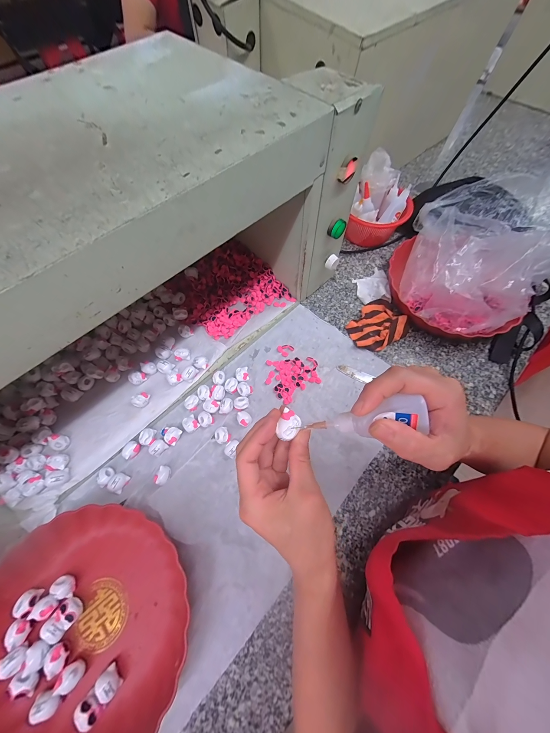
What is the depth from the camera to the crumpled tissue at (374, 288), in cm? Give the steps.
Edge pixels: (377, 268), (387, 300)
Real span across the view ~ 7.0 cm
Span in pixels = sqrt((387 - 377)**2 + (300 - 268)**2) = 34 px
Focal length ~ 240 px
Distance from the camera = focal length * real span / span in pixels = 240 * 7.0 / 34 = 49.4 cm
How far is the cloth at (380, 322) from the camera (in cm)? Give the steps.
Edge pixels: (393, 304), (356, 346)
Real span across the view ~ 10.7 cm
Span in pixels = sqrt((393 - 356)**2 + (346 - 304)**2) = 56 px
Distance from the camera = focal length * real span / span in pixels = 240 * 10.7 / 56 = 45.9 cm
